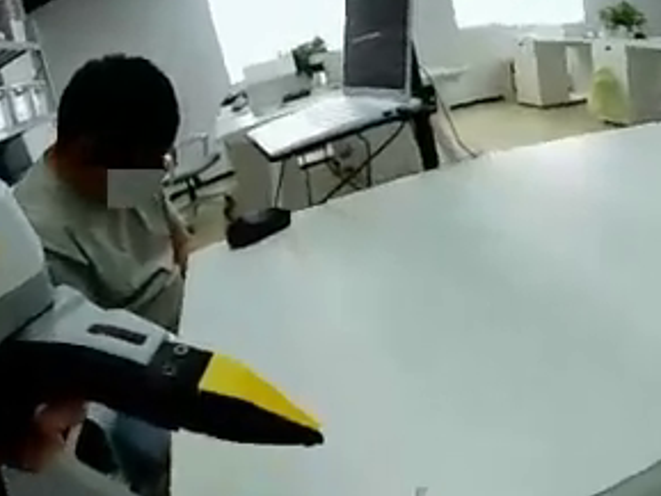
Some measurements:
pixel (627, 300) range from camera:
358 millimetres.
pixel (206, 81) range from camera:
4279 millimetres.
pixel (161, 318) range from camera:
951 millimetres.
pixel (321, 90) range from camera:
2739 millimetres.
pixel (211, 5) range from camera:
4049 millimetres.
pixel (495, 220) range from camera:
562 millimetres.
